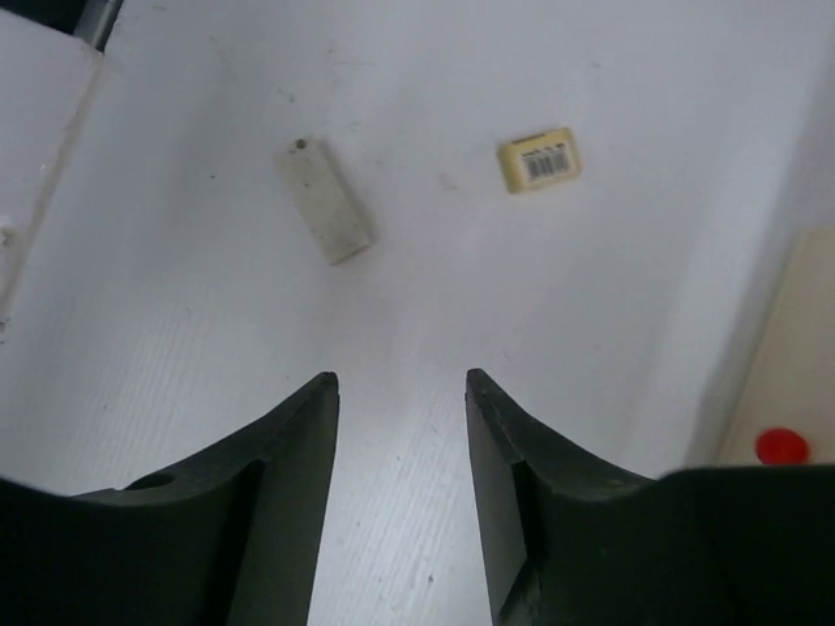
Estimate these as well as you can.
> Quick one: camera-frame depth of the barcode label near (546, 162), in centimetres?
Looks like 23.4 cm.
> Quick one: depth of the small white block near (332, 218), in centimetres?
Looks like 22.4 cm.
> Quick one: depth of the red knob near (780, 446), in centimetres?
Looks like 21.7 cm.
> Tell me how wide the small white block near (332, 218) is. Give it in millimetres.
21 mm wide.
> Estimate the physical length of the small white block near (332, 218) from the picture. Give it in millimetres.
I'd put the small white block near (332, 218) at 53 mm.
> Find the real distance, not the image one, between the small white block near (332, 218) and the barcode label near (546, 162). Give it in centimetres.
My estimate is 10.0 cm.
